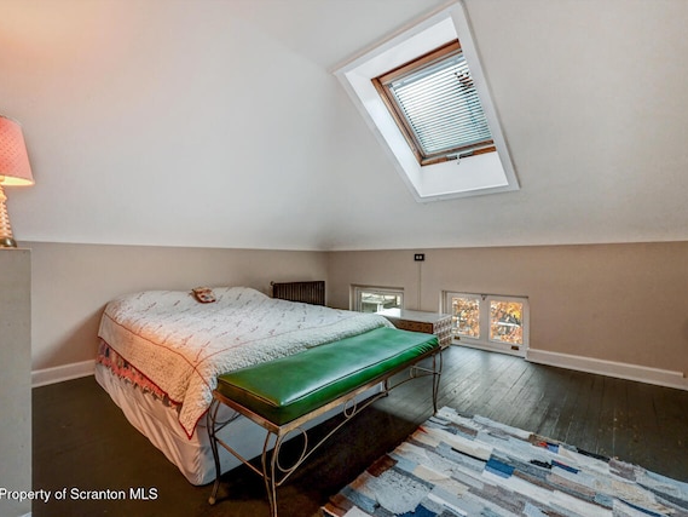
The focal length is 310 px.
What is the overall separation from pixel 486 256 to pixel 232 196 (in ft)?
9.92

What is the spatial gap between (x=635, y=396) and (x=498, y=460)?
68.4 inches

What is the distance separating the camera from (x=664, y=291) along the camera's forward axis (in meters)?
2.87

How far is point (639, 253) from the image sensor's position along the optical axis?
9.79 feet

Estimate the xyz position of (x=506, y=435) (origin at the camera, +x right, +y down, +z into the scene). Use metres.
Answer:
(1.04, 1.14, 2.03)

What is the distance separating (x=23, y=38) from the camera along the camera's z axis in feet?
5.20

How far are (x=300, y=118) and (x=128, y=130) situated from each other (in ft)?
4.32

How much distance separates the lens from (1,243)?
1256 mm

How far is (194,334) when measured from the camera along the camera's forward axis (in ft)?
6.33

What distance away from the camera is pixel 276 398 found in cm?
126

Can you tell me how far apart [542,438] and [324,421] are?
1.40 meters

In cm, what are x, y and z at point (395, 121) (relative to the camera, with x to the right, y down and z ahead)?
(50, -132, 300)

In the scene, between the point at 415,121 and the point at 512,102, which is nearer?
the point at 512,102

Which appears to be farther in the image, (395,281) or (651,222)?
(395,281)

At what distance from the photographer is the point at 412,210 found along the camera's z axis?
369 cm

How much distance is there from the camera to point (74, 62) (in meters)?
1.76

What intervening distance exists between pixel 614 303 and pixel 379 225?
2577 mm

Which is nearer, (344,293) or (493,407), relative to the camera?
(493,407)

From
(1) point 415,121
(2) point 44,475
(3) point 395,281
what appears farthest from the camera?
(3) point 395,281

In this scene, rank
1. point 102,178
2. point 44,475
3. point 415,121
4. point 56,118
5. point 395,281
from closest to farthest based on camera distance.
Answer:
1. point 44,475
2. point 56,118
3. point 102,178
4. point 415,121
5. point 395,281

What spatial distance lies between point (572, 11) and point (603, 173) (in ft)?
4.42

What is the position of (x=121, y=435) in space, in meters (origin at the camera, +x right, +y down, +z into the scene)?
(-1.41, 1.12, 1.92)

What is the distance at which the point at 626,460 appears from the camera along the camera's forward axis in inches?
70.5
